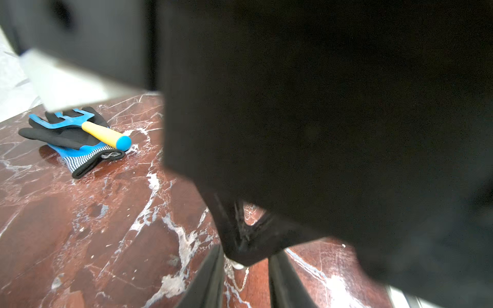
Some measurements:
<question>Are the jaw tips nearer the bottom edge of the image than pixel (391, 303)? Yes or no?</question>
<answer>No.</answer>
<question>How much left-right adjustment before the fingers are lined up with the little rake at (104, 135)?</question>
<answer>Left by 23.6 centimeters.</answer>
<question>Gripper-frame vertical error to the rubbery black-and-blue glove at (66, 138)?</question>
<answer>Down by 2.6 centimeters.</answer>
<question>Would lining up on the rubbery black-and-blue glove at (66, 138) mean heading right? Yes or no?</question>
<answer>No.</answer>
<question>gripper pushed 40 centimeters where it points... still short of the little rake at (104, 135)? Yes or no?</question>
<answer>No.</answer>
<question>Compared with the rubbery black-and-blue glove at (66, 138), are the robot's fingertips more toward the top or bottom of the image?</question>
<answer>Bottom.</answer>
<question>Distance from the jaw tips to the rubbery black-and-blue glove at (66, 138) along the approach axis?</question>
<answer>21.4 centimeters.</answer>
